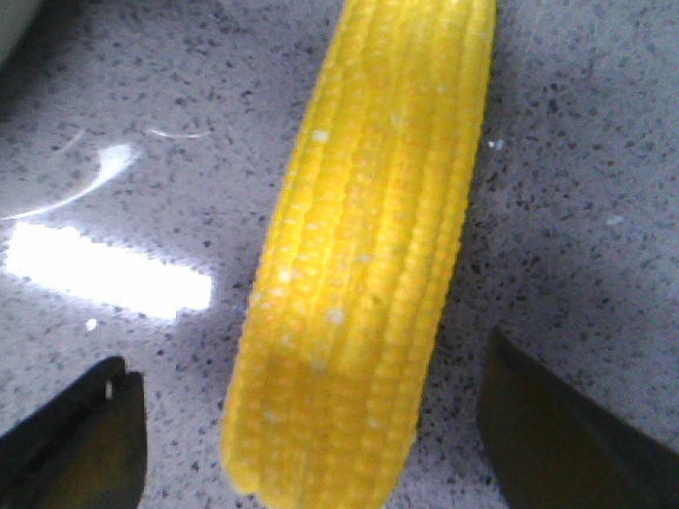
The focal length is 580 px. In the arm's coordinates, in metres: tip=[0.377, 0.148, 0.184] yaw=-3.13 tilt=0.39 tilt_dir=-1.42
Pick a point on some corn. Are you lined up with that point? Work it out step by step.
Corn: pixel (346, 299)
Spot straight below the gripper: (316, 372)
Error right in the picture: about 0.007 m
Error up in the picture: about 0.017 m
Picture right, in the arm's axes = (cos(yaw), sin(yaw)) = (cos(-3.13), sin(-3.13)) = (-1.000, -0.012)
Picture up, in the arm's axes = (-sin(yaw), cos(yaw)) = (0.012, -1.000)
Move = error right * picture right + error up * picture up = 0.007 * (-1.000, -0.012) + 0.017 * (0.012, -1.000) = (-0.007, -0.017) m
Goal = tip + move = (0.377, 0.148) + (-0.007, -0.017) = (0.370, 0.131) m
Distance to move = sqrt((-0.007)^2 + (-0.017)^2) = 0.018 m
Lined up (within 0.02 m)? 0.018 < 0.02, so yes
